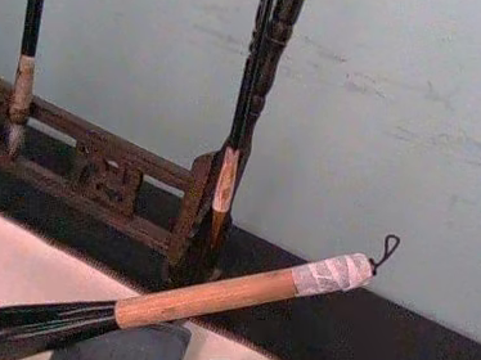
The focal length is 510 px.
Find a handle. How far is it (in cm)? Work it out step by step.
Position in the image: (336, 274)
Edge pixels: (116, 312), (372, 268)
Span in the image = √((372 - 116)² + (312 - 268)²) = 260 px
Real span ≈ 11.5 cm
Distance from the camera = focal length · real span / span in the image = 510 · 11.5 / 260 = 22.6 cm
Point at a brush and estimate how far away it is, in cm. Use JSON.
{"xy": [25, 75], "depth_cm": 29.9}
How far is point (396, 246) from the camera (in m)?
0.459
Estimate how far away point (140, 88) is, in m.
0.477
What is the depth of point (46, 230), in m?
0.377
